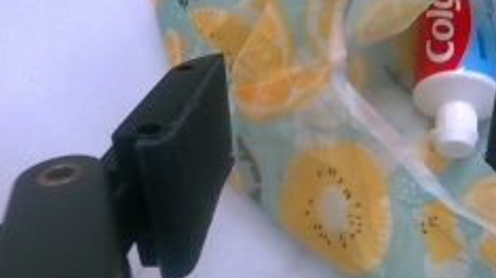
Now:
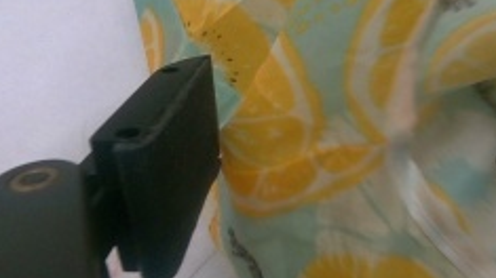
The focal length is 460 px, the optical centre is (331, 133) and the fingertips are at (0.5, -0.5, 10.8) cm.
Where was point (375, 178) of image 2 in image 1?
[327, 88]
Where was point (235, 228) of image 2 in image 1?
[242, 134]
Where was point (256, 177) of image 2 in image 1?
[256, 89]
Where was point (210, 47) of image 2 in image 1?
[215, 45]
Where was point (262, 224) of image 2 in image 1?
[260, 127]
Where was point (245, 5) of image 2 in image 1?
[239, 14]
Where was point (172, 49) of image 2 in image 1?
[189, 50]
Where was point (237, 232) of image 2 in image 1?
[243, 137]
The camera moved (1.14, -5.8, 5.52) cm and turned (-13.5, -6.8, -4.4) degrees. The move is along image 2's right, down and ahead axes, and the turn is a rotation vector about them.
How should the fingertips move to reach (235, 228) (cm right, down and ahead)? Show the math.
Same point in image 1: (242, 134)
Lens distortion: small
Without the rotation = (242, 134) rotated by (13.5, 6.8, 4.4) degrees = (300, 20)
Shift in y = 20 - 228 = -208 px
Pixels from centre = 20 - 133 = -113 px
Depth = (focal length * move down - pixels from centre * move ahead) / shift = (460 * (-5.8) - (-113) * 5.52) / (-208) = (-2668 - (-623.76)) / (-208) = -2044.24 / (-208) = 9.8 cm
Right of the camera = (x - centre x) * depth / focal length = (235 - 331) * 9.8 / 460 = -2.0 cm
Down from the camera = (y - centre y) * depth / focal length = (228 - 133) * 9.8 / 460 = 2.0 cm
From the fingertips = (right, down, depth) - fingertips = (-2.0, 2.0, 9.8) - (0.5, -0.5, 10.8) = (-2.5, 2.5, -1.0) cm
Would the fingertips close on that exact spot? no
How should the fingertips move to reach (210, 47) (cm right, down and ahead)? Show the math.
Same point in image 1: (215, 45)
Lens distortion: small
Without the rotation = (215, 45) rotated by (13.5, 6.8, 4.4) degrees = (277, -79)
Shift in y = -79 - 47 = -126 px
Pixels from centre = -79 - 133 = -212 px
Depth = (focal length * move down - pixels from centre * move ahead) / shift = (460 * (-5.8) - (-212) * 5.52) / (-126) = (-2668 - (-1170.24)) / (-126) = -1497.76 / (-126) = 11.9 cm
Right of the camera = (x - centre x) * depth / focal length = (210 - 331) * 11.9 / 460 = -3.1 cm
Down from the camera = (y - centre y) * depth / focal length = (47 - 133) * 11.9 / 460 = -2.2 cm
From the fingertips = (right, down, depth) - fingertips = (-3.1, -2.2, 11.9) - (0.5, -0.5, 10.8) = (-3.6, -1.7, 1.1) cm
Would the fingertips close on that exact spot? no
